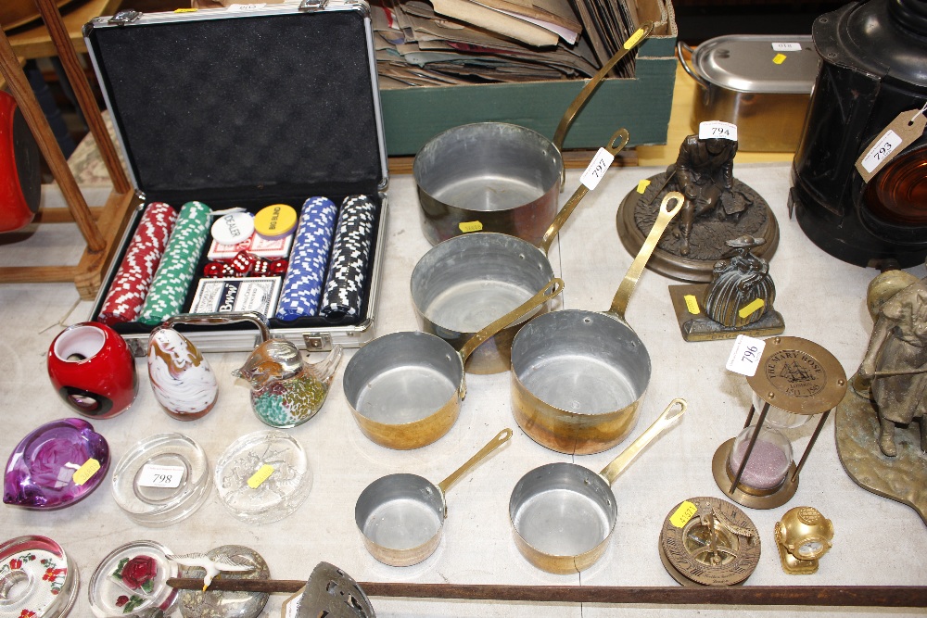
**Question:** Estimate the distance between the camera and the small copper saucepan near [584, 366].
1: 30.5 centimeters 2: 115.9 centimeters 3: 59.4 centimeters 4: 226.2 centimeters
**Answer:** 2

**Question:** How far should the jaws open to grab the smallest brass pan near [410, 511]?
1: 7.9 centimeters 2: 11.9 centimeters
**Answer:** 1

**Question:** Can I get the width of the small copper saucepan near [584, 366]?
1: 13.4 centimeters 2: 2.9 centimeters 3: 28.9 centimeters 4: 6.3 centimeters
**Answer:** 1

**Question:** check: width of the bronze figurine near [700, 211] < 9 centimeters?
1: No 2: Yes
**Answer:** 1

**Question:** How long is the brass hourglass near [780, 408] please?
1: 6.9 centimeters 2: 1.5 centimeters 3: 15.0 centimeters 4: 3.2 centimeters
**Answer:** 3

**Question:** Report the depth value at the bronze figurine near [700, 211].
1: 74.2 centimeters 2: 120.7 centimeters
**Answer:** 2

